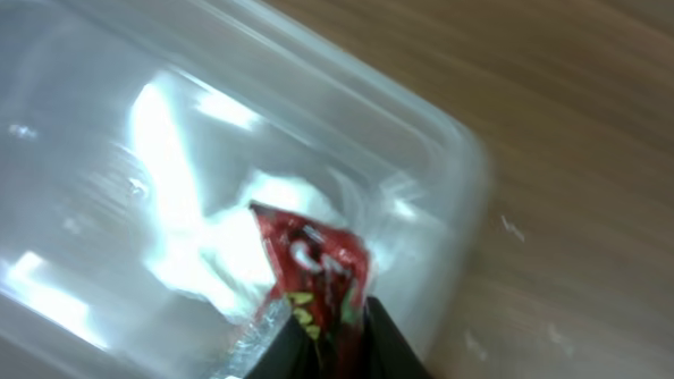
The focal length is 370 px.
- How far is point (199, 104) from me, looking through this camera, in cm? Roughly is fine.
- 24 cm
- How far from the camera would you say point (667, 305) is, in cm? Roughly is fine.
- 26 cm
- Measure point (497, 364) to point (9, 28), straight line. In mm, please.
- 380 mm
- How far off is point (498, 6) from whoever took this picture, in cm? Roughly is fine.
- 28 cm
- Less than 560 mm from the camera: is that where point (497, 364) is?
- Yes
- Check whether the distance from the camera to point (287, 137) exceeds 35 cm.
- No
